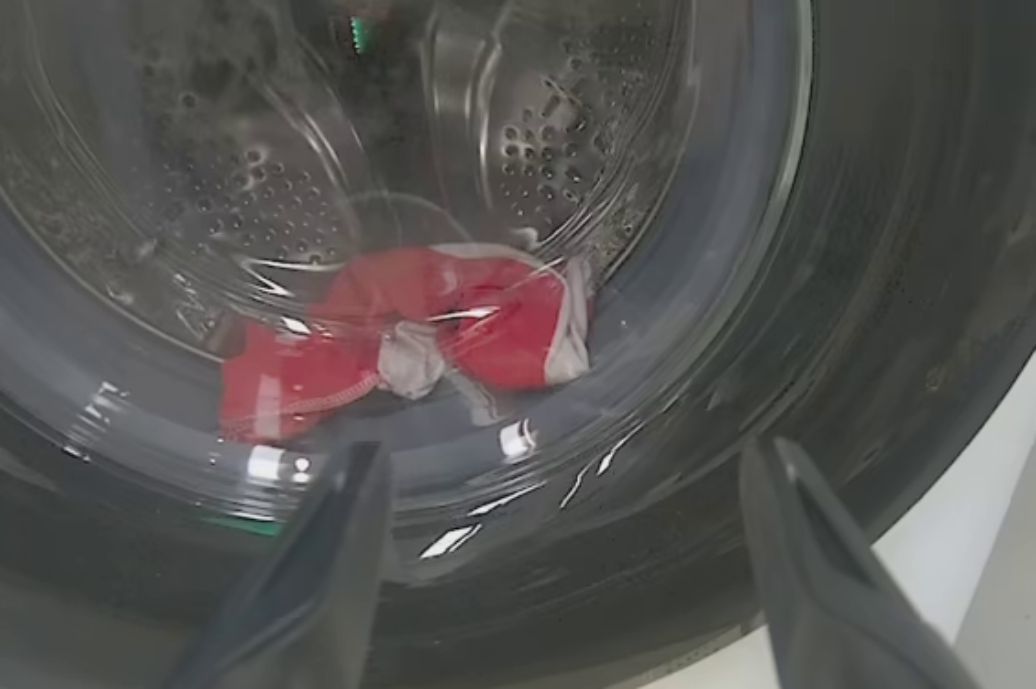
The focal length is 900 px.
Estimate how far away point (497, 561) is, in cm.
34.2
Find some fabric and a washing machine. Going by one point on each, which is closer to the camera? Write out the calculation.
Fabric: at (429, 312), depth ≈ 39.9 cm
Washing machine: at (22, 226), depth ≈ 33.4 cm
Comparison: 33.4 < 39.9
Closer to the camera: washing machine
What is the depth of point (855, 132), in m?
0.279
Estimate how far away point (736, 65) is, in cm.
30.9
